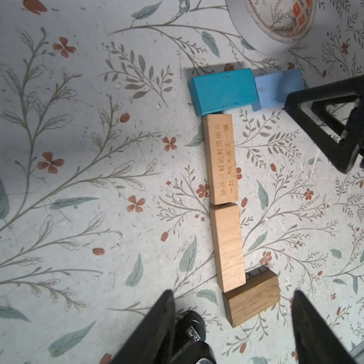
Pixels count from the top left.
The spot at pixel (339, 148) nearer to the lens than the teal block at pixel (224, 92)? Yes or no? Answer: Yes
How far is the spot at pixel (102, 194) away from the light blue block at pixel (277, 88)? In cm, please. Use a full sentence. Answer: Measured in 3D, the distance from the spot at pixel (102, 194) to the light blue block at pixel (277, 88) is 17.7 cm.
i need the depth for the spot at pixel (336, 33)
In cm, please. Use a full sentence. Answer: Measured from the camera, the spot at pixel (336, 33) is 22.8 cm away.
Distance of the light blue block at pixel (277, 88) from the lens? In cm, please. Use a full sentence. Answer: Looking through the camera, the light blue block at pixel (277, 88) is about 19.7 cm away.
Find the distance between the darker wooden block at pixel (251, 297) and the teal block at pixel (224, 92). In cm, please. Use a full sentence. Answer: Going straight from the darker wooden block at pixel (251, 297) to the teal block at pixel (224, 92) covers 18.5 cm.
